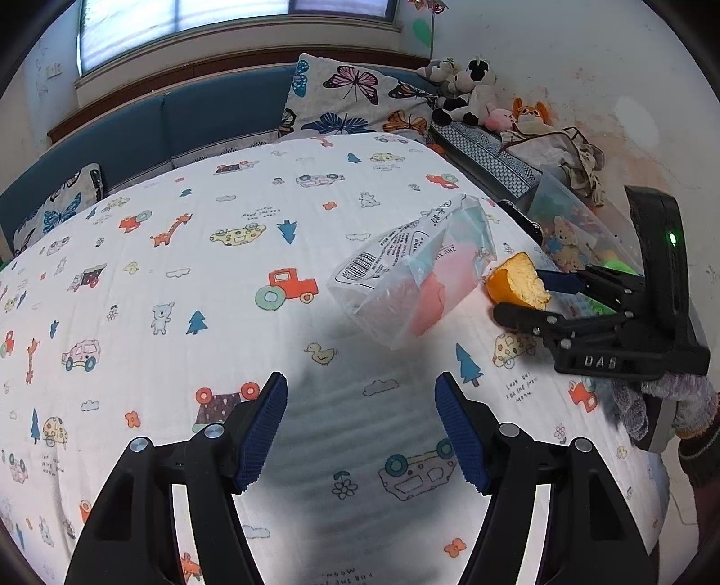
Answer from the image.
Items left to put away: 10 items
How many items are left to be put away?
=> 10 items
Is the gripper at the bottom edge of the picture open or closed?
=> The gripper at the bottom edge is open.
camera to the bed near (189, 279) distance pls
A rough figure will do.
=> About 0.19 m
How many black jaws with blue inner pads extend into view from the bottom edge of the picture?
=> There are two such jaws.
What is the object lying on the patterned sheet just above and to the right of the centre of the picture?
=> It is a clear plastic bag with printed text and a barcode.
